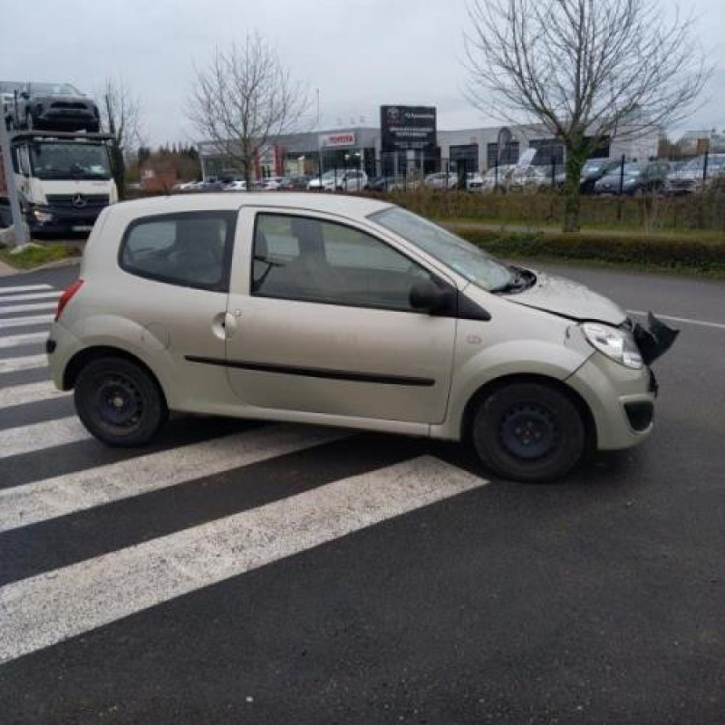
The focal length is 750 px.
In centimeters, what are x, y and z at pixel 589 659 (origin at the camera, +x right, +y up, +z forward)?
(88, -115, 290)

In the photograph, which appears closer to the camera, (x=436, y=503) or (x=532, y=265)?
(x=436, y=503)

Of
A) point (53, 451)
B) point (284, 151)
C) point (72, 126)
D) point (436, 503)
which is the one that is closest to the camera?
point (436, 503)

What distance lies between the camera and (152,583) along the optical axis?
348 cm

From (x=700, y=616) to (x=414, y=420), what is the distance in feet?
6.33

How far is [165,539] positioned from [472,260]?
103 inches

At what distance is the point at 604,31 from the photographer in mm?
16250

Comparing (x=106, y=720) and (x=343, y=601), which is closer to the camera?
(x=106, y=720)

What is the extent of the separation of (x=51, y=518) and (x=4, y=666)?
1.32m

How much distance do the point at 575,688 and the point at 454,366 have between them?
2.01 meters

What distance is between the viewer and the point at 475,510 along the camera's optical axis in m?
4.14

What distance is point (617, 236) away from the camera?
49.9 feet

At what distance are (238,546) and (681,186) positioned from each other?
1788 cm

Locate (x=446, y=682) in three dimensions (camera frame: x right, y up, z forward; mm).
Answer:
(314, -1198, 2789)

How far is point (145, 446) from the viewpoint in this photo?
5188 mm

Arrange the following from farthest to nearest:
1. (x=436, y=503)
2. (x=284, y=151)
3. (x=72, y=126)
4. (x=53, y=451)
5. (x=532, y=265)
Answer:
1. (x=284, y=151)
2. (x=72, y=126)
3. (x=532, y=265)
4. (x=53, y=451)
5. (x=436, y=503)

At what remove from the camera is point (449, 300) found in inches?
170

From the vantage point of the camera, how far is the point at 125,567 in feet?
11.9

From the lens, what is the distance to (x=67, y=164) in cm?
2030

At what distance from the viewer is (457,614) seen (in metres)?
3.20

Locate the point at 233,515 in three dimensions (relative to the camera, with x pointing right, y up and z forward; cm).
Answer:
(-72, -85, 415)

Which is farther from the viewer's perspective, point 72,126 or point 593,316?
point 72,126

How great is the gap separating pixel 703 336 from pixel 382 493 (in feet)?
17.8
